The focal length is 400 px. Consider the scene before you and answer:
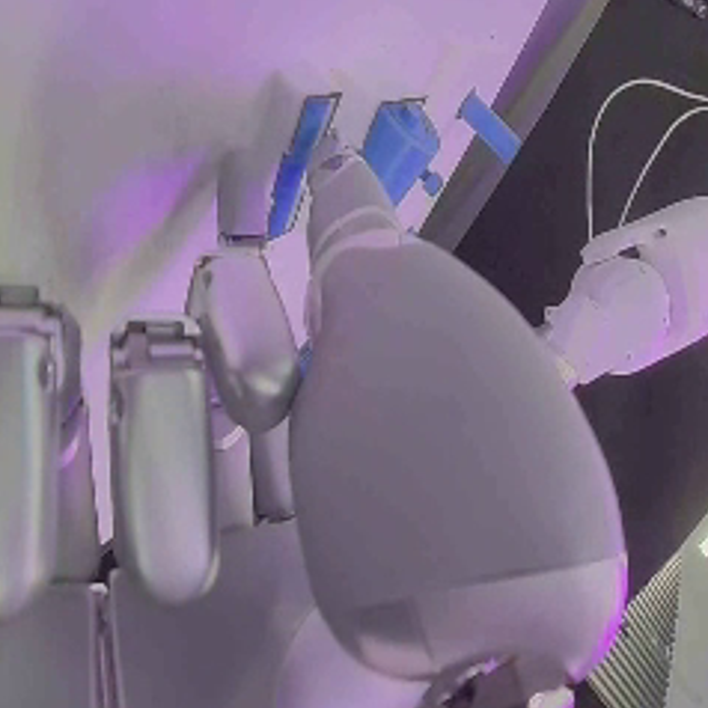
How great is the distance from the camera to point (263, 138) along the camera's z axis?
0.124 metres

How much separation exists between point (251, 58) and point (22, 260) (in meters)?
0.077

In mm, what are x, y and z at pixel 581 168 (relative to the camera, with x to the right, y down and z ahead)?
(414, -251, 624)

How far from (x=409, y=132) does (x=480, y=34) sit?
115 mm

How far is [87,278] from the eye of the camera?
0.338ft

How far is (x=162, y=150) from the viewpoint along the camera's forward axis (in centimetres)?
9.5

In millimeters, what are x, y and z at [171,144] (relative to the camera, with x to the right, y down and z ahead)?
(-50, -46, 97)

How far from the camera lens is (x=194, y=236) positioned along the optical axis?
13.1 centimetres

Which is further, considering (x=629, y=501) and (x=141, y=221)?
(x=629, y=501)

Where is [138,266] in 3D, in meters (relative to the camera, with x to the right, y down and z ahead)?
(-0.071, -0.022, 0.118)

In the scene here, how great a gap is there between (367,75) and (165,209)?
91 millimetres

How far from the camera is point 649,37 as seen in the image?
1.590 feet

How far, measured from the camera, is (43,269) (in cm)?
8.7

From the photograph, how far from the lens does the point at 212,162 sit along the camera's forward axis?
0.115 metres

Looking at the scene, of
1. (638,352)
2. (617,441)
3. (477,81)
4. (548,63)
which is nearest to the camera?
(477,81)

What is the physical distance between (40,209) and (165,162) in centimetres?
3.7

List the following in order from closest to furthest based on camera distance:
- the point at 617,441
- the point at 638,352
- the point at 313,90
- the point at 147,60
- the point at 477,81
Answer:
the point at 147,60, the point at 313,90, the point at 477,81, the point at 638,352, the point at 617,441

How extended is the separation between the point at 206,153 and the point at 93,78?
0.045m

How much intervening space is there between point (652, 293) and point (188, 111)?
381mm

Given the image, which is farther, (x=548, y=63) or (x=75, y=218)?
(x=548, y=63)

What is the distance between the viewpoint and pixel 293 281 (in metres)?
0.228

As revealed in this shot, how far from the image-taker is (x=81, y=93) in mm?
66

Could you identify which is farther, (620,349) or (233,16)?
(620,349)
